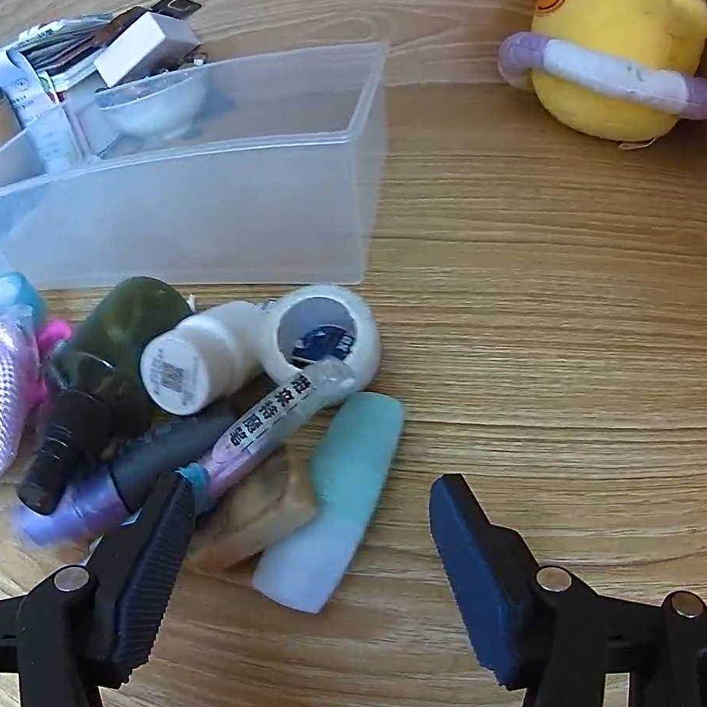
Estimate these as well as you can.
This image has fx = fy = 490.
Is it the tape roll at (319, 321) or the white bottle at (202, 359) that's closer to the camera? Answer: white bottle
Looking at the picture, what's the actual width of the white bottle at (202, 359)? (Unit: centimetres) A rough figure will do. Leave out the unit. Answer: 3
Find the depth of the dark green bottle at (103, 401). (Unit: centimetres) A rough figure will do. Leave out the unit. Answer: 15
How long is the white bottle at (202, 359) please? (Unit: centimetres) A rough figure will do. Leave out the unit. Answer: 5
